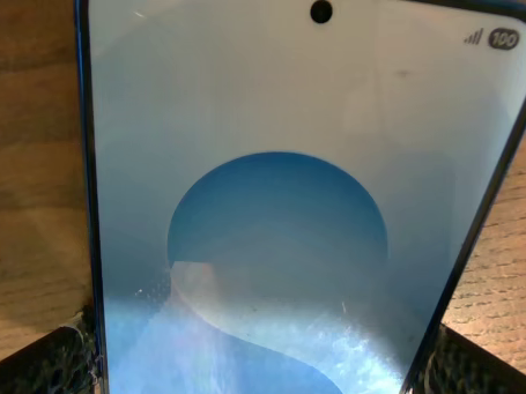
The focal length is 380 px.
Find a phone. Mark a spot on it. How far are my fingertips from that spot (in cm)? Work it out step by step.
Where the fingertips would meet: pixel (257, 341), depth ≈ 9.5 cm
Phone: pixel (305, 125), depth ≈ 6.4 cm
Forward = object depth - fingertip depth = 6.4 - 9.5 = -3.1 cm
Right of the fingertips ≈ 0.9 cm
Down from the fingertips ≈ -4.8 cm
Distance = √(forward² + right² + down²) = √((-3.1)² + 0.9² + (-4.8)²) = 5.8 cm
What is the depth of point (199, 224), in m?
0.072
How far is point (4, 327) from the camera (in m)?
0.096
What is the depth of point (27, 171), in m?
0.078
